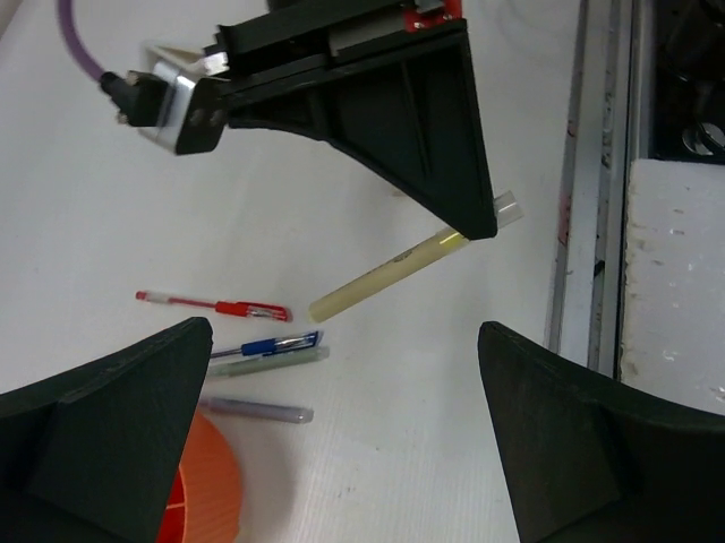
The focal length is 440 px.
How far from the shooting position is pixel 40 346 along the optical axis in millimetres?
408

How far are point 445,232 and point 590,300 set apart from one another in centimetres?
19.4

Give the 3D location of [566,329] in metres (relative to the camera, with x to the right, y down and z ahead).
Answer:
(0.157, 0.039, 0.331)

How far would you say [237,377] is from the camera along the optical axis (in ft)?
1.19

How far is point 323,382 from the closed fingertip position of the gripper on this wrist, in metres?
0.21

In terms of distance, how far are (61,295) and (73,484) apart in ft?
1.36

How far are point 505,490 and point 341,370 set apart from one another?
144 mm

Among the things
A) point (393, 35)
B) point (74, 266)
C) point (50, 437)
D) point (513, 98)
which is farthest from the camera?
point (74, 266)

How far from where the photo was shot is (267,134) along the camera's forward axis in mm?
435

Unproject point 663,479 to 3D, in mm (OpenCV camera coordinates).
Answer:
(41, 27, 59)

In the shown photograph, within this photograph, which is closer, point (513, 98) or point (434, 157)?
point (434, 157)

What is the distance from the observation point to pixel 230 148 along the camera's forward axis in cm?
43.8

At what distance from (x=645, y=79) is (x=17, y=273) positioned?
2.006 ft

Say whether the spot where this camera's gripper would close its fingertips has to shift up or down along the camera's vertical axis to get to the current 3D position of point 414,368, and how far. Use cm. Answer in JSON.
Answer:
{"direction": "down", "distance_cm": 5.2}

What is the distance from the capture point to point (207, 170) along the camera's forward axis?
1.427 feet

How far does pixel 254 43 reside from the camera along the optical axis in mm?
160

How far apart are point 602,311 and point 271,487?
0.28 metres

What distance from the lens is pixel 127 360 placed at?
10.3 cm

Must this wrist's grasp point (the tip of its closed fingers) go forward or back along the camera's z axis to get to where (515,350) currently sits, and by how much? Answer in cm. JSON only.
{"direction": "back", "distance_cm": 3.6}

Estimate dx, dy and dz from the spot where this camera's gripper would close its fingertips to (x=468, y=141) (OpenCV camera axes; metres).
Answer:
(0.049, -0.071, 0.024)

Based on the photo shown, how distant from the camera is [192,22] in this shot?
1.663 feet

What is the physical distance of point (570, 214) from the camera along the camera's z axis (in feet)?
1.17

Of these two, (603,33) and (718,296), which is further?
(603,33)

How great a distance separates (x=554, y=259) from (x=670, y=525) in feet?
1.02

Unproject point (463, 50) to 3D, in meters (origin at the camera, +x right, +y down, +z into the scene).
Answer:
(0.037, -0.080, 0.155)

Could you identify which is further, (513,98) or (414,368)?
(513,98)

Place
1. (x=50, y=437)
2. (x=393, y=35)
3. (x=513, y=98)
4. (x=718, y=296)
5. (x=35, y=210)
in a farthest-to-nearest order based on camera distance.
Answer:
(x=35, y=210) > (x=513, y=98) > (x=718, y=296) > (x=393, y=35) > (x=50, y=437)
